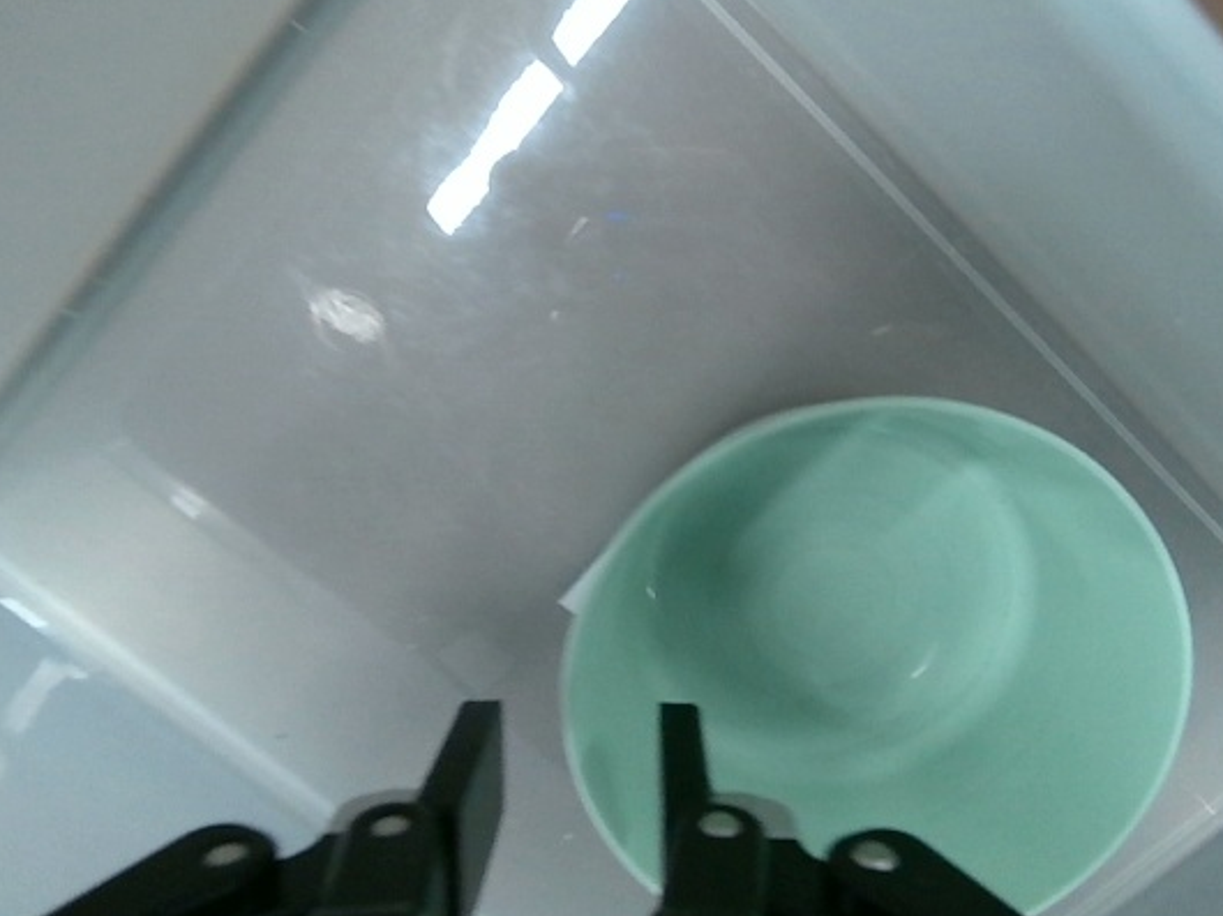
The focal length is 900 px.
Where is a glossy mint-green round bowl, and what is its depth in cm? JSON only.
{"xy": [905, 637], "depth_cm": 21.6}
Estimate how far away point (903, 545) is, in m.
0.209
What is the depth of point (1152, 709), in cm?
18.7
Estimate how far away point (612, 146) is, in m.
0.185
